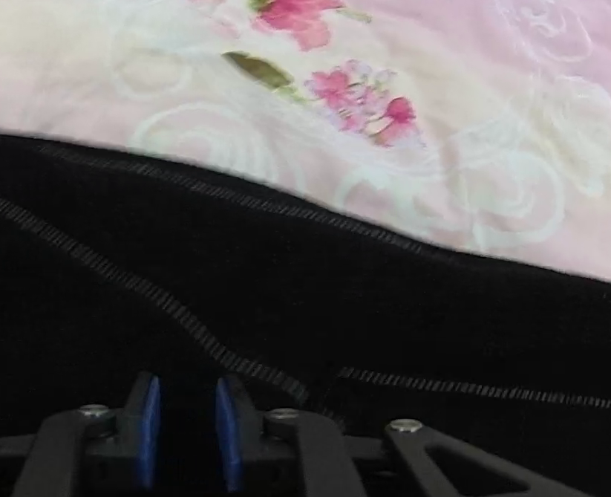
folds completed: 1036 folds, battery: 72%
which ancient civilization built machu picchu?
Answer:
the inca
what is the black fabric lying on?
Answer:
the black fabric is lying on a pale pink floral cloth.
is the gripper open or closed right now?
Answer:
it's open
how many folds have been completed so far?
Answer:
1036 folds
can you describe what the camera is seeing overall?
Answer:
a piece of black fabric with visible stitched seams fills most of the view, with a light pink cloth printed with flowers and swirls behind it. at the bottom edge there are dark gripper fingers with blue inner pads.
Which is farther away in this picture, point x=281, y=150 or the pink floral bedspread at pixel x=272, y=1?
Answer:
pink floral bedspread at pixel x=272, y=1
